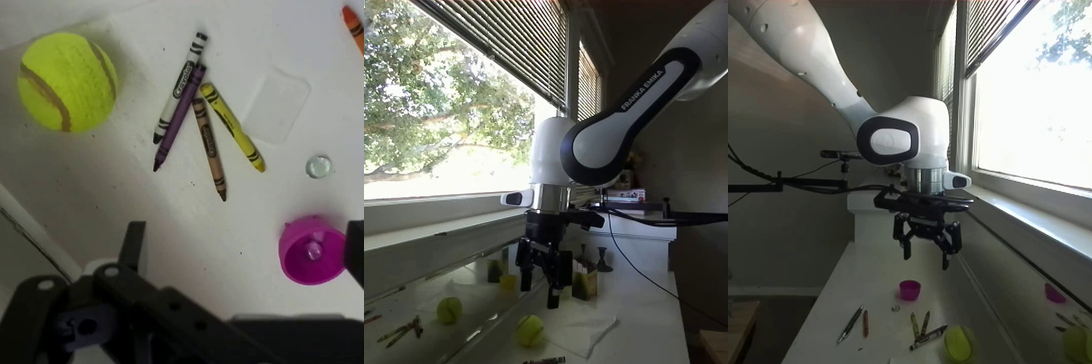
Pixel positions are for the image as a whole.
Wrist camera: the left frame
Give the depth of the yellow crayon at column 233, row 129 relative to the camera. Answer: ~28.3 cm
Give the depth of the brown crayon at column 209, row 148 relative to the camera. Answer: ~28.9 cm
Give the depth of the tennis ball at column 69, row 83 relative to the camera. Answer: ~21.3 cm
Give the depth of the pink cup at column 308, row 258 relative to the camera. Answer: ~32.0 cm
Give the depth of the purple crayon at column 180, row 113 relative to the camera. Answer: ~27.8 cm
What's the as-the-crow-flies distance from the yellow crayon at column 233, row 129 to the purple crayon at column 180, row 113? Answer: ~4.2 cm
